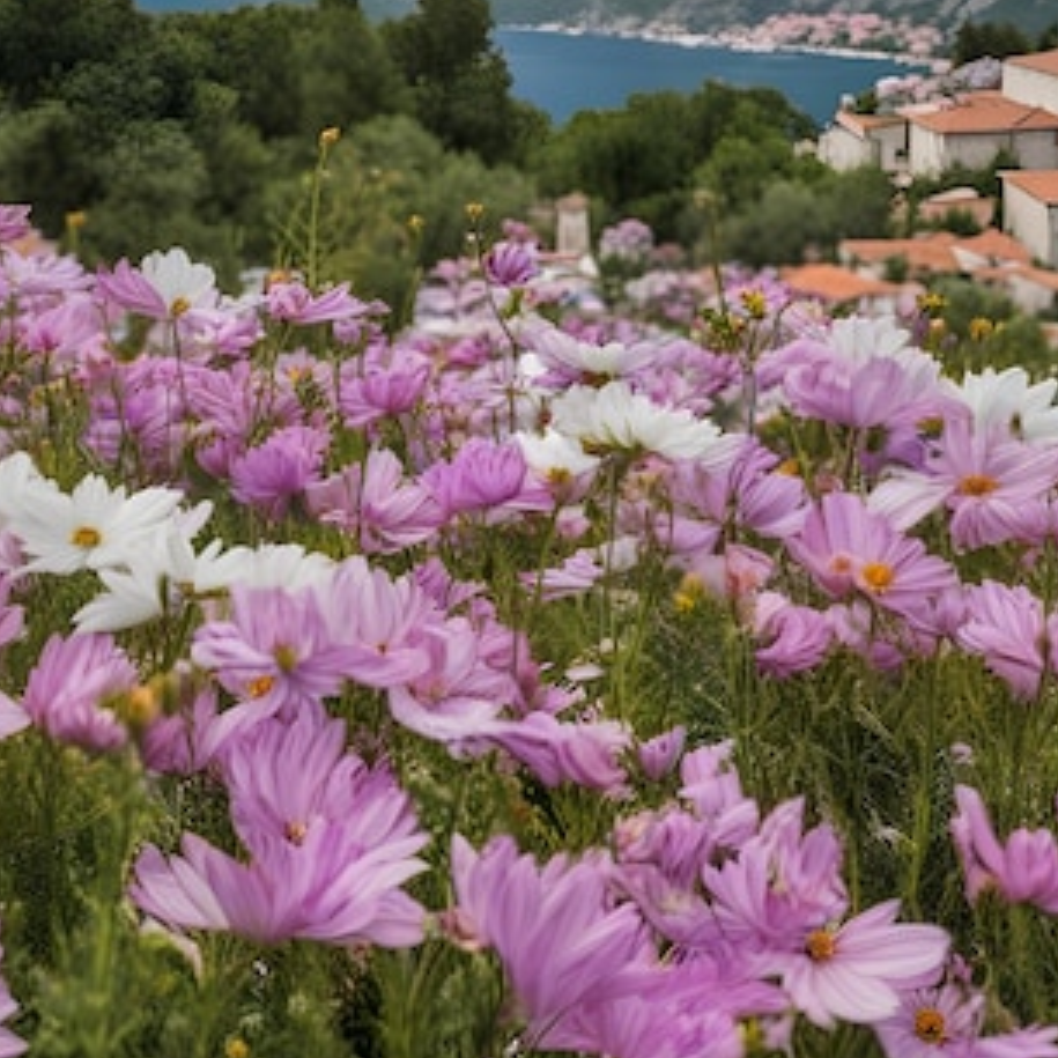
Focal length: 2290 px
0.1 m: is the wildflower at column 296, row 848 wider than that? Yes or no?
no
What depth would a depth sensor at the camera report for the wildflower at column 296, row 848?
0.639 m
